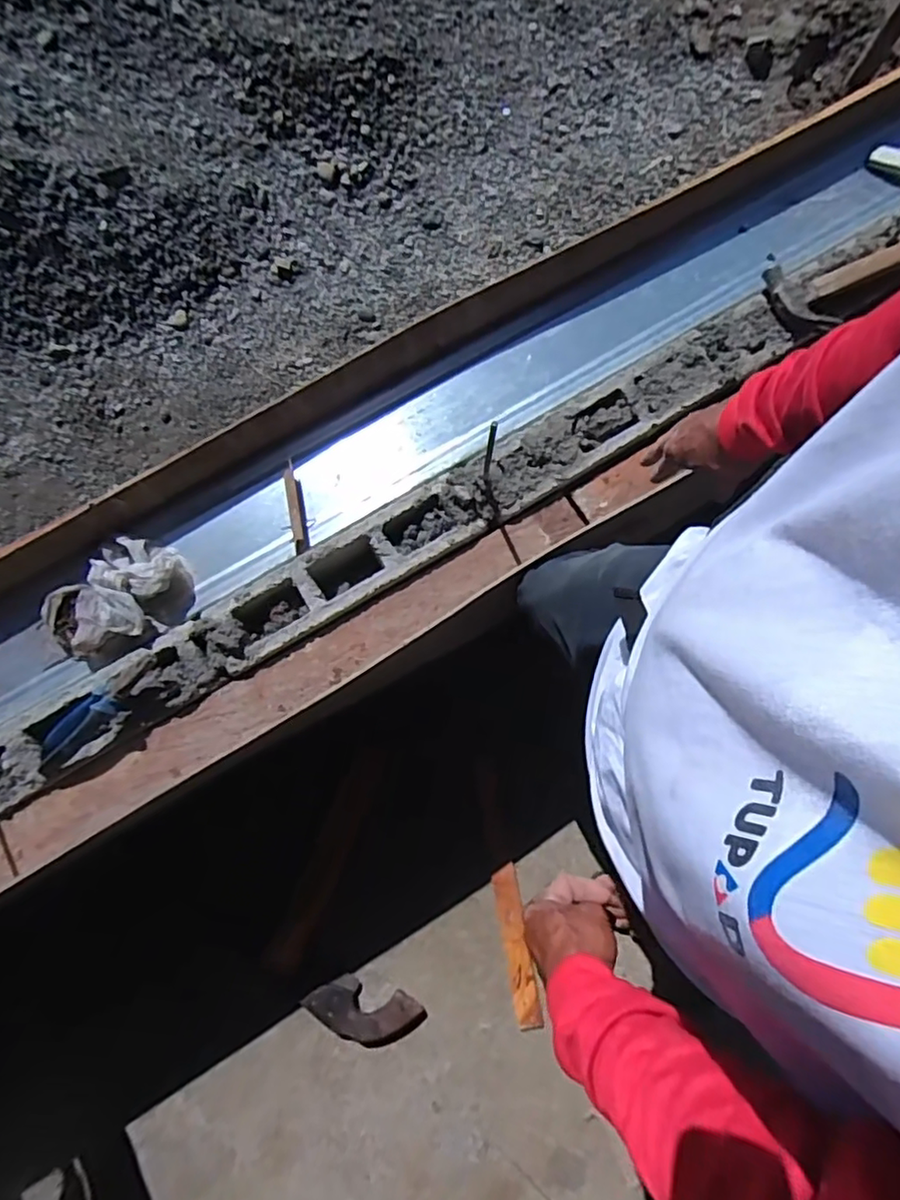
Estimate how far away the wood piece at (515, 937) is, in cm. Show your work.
Edges: (503, 866), (531, 1030)
Real size ≈ 29.1 cm
Size in the image = √((531 - 503)² + (1030 - 866)²) = 166 px
Focal length ≈ 610 px
Distance from the camera = focal length × real size / size in the image = 610 × 29.1 / 166 = 106.9 cm
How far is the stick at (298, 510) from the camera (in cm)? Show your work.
Edges: (290, 465), (302, 553)
Real size ≈ 11.9 cm
Size in the image = √((302 - 290)² + (553 - 465)²) = 89 px
Distance from the camera = focal length × real size / size in the image = 610 × 11.9 / 89 = 81.6 cm
